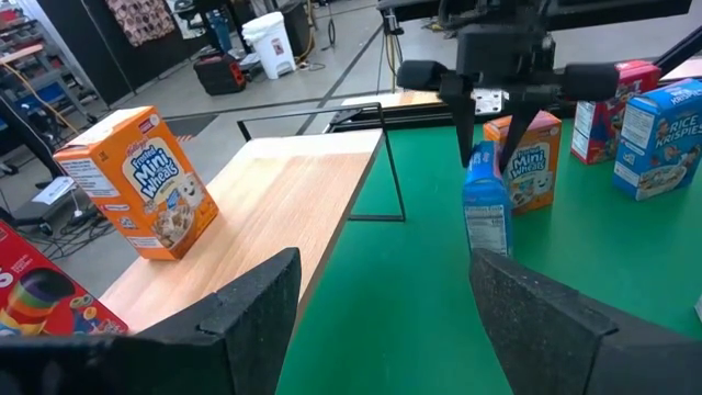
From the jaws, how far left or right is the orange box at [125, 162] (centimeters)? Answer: 19.1 cm to the left.
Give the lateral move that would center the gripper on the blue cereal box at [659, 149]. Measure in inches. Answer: Estimate: 12.8 in to the right.
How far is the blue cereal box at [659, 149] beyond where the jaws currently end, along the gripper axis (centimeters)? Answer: 28.8 cm in the pointing direction.
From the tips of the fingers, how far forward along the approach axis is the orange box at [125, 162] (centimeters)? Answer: It's 17.4 cm.
